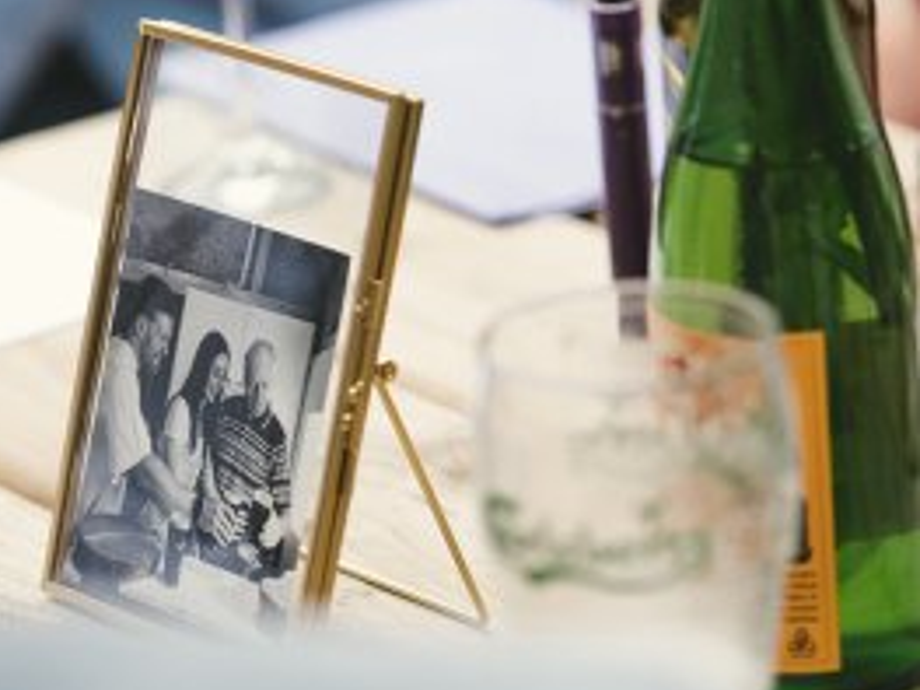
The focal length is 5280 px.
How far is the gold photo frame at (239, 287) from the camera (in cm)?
166.4
